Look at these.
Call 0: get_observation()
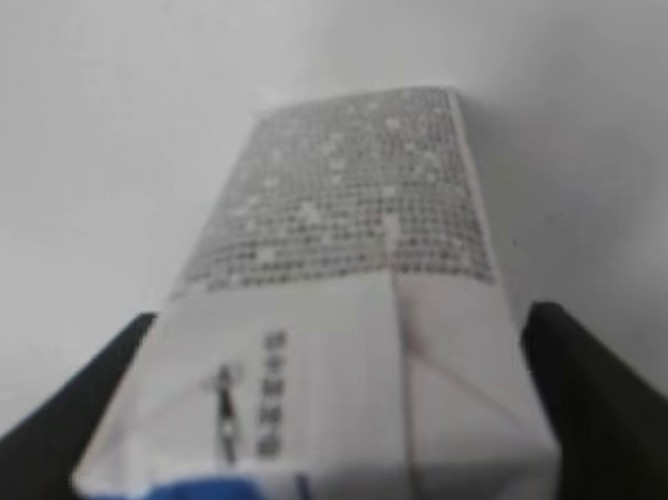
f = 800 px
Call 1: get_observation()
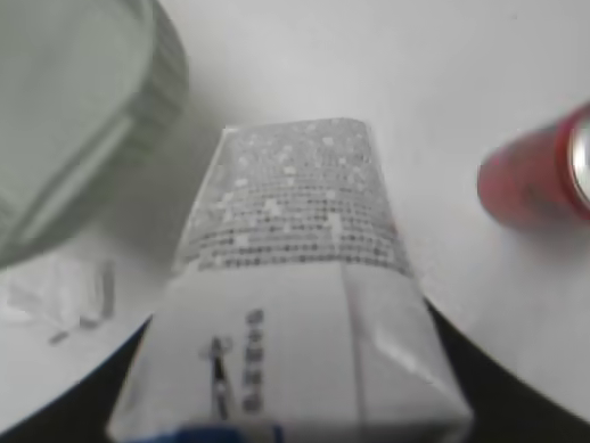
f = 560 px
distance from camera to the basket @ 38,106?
The depth is 34.0 centimetres.

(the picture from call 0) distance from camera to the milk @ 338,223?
The depth is 9.8 centimetres.

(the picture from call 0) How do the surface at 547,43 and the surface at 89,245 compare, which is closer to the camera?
The surface at 547,43 is closest.

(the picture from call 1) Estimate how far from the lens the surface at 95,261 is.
Somewhere near 37.5 centimetres.

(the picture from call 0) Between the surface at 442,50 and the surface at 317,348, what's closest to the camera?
The surface at 317,348 is the nearer one.

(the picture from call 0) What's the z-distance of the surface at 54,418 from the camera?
Somewhere near 9.1 centimetres.

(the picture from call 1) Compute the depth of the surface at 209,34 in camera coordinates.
It's about 36.0 centimetres away.

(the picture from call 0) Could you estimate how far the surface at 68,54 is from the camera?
About 15.5 centimetres.

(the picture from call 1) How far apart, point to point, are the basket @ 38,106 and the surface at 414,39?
About 23.5 centimetres, straight-line.

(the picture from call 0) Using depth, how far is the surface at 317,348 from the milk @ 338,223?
~2.7 centimetres

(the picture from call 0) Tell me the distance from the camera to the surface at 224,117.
Roughly 15.8 centimetres.

